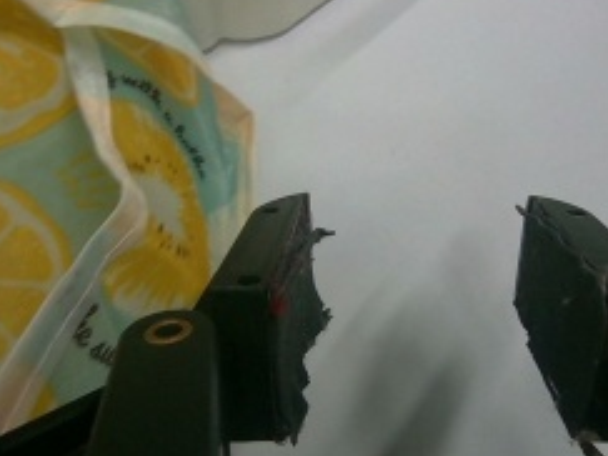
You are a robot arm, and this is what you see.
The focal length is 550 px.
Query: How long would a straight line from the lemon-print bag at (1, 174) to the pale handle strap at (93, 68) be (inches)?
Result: 1.1
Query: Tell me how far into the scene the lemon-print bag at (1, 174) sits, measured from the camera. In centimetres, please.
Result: 9.8
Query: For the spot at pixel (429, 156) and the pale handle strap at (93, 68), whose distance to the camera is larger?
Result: spot at pixel (429, 156)
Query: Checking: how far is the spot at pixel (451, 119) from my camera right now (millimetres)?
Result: 159
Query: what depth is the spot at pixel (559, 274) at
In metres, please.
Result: 0.082
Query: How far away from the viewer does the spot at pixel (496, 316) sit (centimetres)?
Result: 12.7
